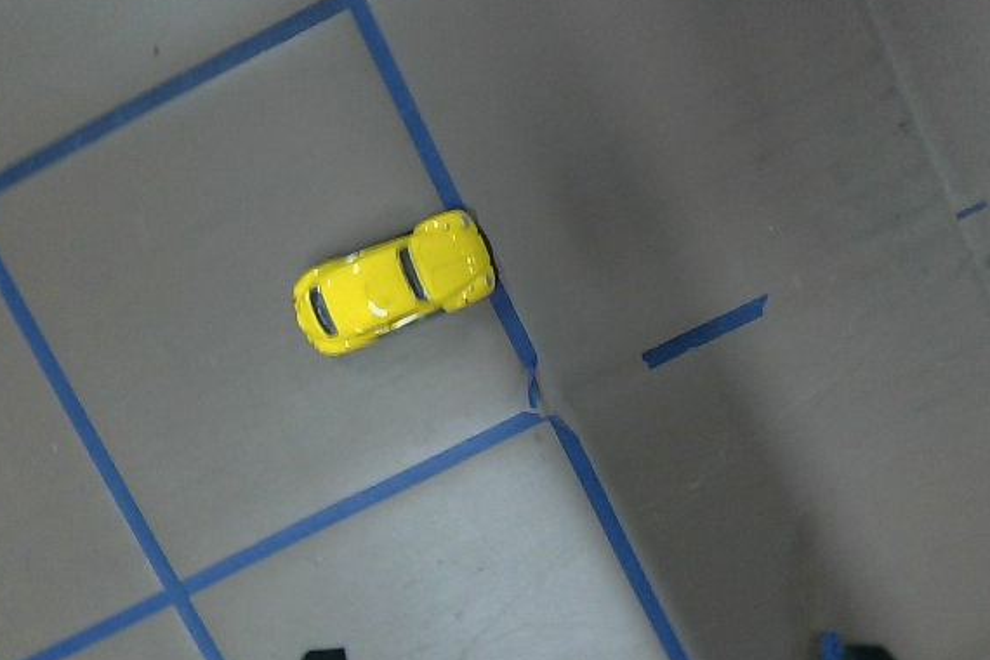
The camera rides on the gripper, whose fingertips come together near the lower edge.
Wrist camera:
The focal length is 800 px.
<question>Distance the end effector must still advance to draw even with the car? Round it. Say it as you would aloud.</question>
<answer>twenty-five centimetres</answer>
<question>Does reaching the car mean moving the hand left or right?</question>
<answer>left</answer>
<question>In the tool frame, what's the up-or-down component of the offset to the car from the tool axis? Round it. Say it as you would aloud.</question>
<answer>seven centimetres up</answer>
